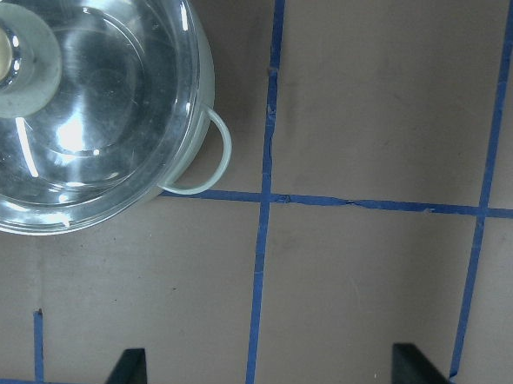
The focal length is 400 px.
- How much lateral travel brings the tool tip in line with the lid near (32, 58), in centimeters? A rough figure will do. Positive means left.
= 14
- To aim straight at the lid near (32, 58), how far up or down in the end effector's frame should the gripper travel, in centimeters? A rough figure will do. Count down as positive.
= -14
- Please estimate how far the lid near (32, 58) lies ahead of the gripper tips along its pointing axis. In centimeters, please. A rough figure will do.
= 10
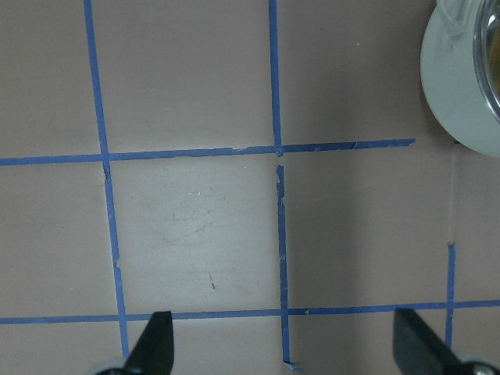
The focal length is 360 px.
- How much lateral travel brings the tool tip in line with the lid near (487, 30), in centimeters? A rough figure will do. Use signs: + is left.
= -21
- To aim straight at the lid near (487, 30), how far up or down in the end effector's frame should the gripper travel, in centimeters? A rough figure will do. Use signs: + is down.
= -19
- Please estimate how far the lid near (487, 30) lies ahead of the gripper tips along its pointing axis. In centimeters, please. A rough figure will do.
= 21
